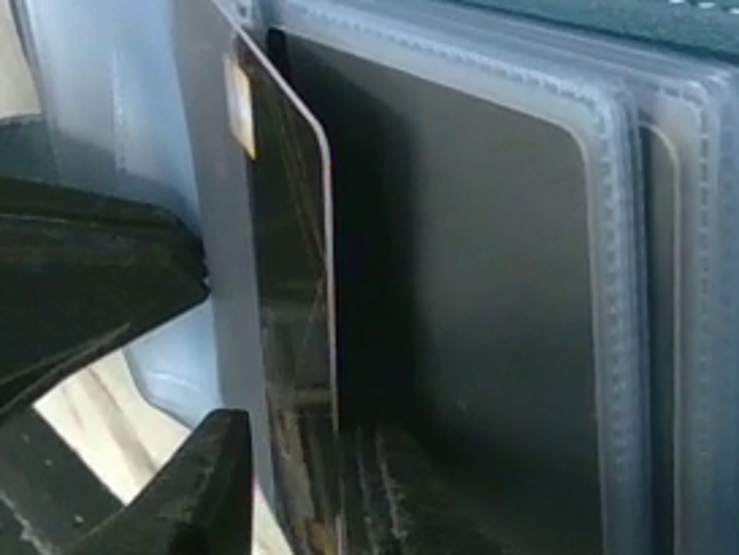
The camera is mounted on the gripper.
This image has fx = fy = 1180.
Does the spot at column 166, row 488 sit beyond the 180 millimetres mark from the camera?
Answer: nope
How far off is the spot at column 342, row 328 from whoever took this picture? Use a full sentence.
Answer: The spot at column 342, row 328 is at a depth of 147 millimetres.
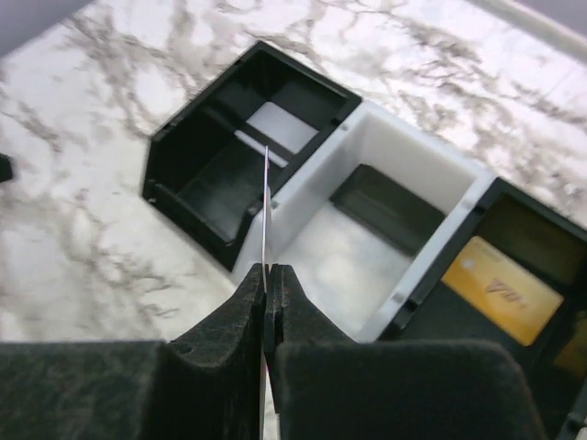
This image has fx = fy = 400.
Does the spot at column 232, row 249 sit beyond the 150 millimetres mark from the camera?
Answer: yep
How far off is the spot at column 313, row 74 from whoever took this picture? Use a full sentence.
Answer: The spot at column 313, row 74 is at a depth of 353 millimetres.
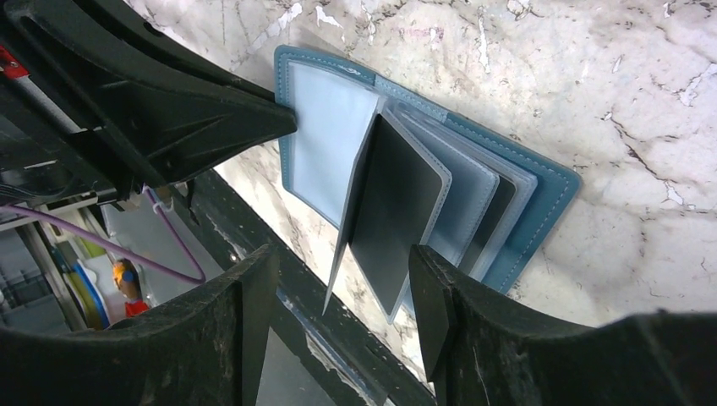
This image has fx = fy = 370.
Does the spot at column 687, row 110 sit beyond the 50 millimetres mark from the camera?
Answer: yep
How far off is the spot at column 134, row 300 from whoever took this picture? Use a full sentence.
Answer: The spot at column 134, row 300 is at a depth of 796 millimetres.
